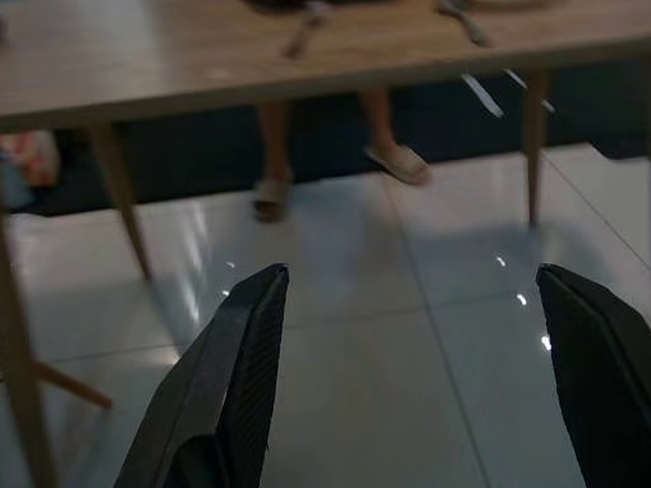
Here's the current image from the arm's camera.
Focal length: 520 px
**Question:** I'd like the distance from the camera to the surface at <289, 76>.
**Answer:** Roughly 45 cm.

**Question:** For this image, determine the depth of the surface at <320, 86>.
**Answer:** 45 cm.

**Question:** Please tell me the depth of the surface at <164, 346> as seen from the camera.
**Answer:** 116 cm from the camera.

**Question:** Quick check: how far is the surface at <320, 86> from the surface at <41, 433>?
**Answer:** Estimated: 64 cm.

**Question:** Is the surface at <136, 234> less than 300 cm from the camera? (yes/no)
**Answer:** yes

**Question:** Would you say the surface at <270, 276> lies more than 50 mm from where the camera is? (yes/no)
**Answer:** yes

